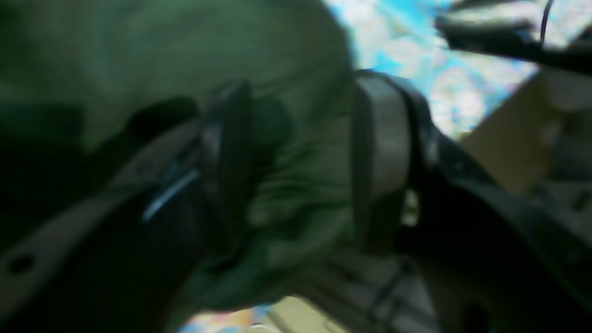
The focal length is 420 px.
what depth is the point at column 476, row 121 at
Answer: about 35 cm
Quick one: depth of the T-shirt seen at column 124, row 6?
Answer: about 16 cm
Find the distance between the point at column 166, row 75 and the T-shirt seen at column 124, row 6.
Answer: about 3 cm
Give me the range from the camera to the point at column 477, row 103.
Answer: about 34 cm
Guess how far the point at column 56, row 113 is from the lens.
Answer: about 16 cm
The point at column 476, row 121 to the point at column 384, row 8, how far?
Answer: about 14 cm
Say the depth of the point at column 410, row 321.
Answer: about 28 cm
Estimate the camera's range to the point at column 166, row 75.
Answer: about 18 cm
